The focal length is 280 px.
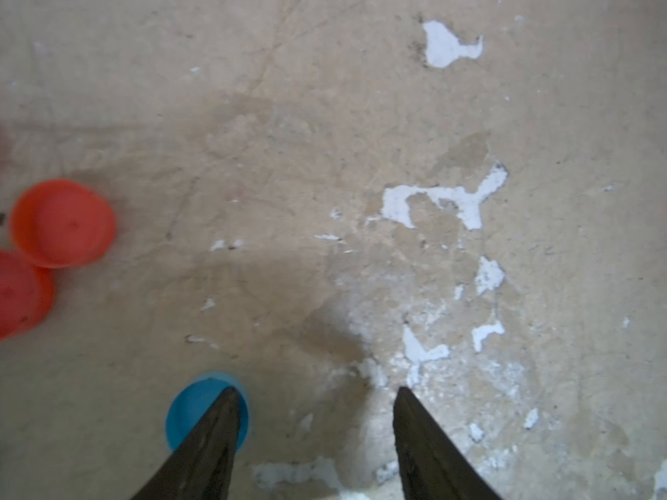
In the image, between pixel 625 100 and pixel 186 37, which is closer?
pixel 186 37

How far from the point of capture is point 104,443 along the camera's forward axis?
89mm

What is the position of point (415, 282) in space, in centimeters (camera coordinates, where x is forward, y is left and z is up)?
(11.7, -3.3, -1.2)

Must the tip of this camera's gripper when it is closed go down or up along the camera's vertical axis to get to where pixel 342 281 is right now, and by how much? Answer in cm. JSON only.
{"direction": "up", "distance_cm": 3.7}

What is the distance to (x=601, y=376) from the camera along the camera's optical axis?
134 mm

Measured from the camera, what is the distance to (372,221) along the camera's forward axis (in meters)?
0.114

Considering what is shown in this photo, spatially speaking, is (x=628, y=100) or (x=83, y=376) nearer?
(x=83, y=376)

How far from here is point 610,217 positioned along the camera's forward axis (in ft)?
0.463

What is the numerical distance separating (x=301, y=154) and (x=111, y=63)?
7.4cm

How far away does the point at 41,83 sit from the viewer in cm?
9.1

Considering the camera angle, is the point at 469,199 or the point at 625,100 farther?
the point at 625,100

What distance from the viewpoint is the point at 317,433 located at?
0.341ft

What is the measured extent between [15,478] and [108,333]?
4.7 centimetres

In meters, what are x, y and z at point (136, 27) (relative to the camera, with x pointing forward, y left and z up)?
(0.099, 0.073, 0.077)

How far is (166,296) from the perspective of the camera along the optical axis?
0.096 m

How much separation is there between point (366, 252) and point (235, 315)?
0.179ft

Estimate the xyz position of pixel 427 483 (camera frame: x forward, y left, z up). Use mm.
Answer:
(73, -23, -55)

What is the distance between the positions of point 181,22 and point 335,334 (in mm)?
126

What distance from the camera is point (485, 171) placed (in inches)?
5.03

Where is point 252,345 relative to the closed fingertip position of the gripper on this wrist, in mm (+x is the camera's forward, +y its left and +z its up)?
(5, 25, 17)

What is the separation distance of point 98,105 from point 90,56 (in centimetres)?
1.8

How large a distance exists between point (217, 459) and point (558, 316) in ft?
0.476

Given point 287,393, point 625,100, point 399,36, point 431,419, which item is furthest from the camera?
point 625,100

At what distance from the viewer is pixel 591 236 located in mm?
138

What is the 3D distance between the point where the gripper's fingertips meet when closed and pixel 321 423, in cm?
1.4

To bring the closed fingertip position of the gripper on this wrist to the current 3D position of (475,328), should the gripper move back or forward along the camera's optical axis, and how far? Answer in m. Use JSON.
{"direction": "forward", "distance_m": 0.025}

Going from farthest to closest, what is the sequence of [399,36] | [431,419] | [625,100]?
[625,100] → [399,36] → [431,419]
